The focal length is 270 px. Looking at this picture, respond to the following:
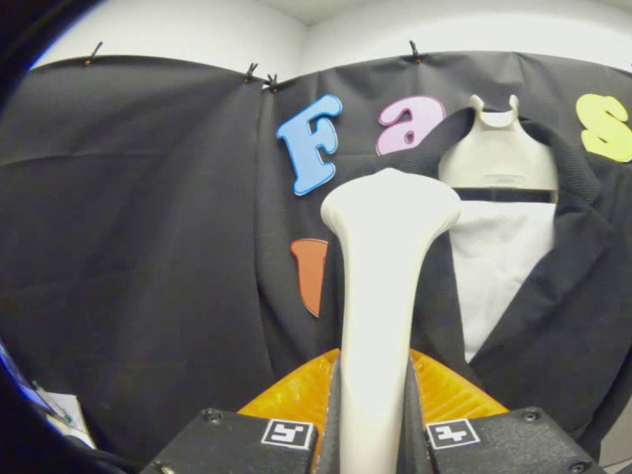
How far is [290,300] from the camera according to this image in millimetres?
846

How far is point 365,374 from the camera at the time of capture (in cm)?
10.4

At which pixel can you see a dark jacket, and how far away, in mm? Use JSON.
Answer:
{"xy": [573, 289], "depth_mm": 157}

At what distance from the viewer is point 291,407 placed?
0.085m

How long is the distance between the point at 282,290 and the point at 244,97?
2.528 feet

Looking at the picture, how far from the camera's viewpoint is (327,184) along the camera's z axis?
30.71 inches

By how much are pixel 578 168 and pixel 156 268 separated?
33.92 inches

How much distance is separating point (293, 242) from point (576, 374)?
79.3 centimetres

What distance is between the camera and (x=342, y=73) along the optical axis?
785 millimetres

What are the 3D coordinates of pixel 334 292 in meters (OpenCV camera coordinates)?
(0.023, 0.083, 0.352)

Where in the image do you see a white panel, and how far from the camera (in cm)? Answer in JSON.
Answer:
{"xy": [501, 272], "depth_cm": 21.3}

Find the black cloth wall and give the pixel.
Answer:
(124, 230)

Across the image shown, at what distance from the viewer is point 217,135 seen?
2.521ft

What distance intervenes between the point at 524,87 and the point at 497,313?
733 mm

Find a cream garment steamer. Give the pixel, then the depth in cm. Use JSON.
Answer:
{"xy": [378, 307], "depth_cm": 12.0}

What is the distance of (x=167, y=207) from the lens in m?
0.667

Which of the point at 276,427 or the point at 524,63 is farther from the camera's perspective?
the point at 524,63

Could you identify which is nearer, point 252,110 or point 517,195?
point 517,195

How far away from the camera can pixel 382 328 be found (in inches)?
4.51

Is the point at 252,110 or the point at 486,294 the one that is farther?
the point at 252,110

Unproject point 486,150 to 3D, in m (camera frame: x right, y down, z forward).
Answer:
(0.176, -0.110, 0.236)

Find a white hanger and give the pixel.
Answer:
[497,149]
